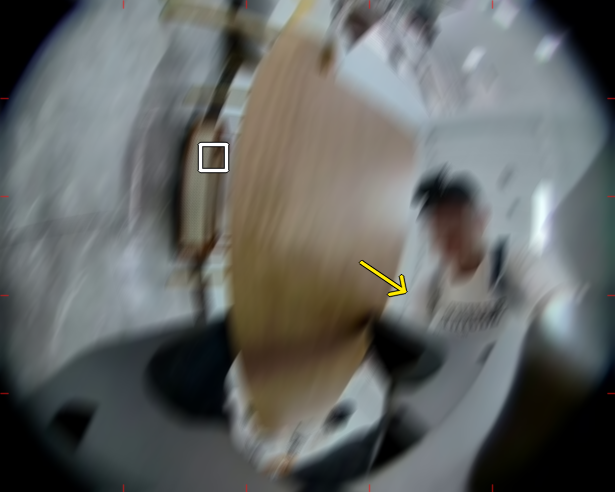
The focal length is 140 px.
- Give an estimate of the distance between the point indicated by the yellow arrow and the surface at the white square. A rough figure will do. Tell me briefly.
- Straight line: 286 cm.
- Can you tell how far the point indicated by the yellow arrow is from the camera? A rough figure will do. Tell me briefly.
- Roughly 211 cm from the viewpoint.
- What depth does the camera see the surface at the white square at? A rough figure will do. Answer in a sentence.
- I'd estimate 57 cm.
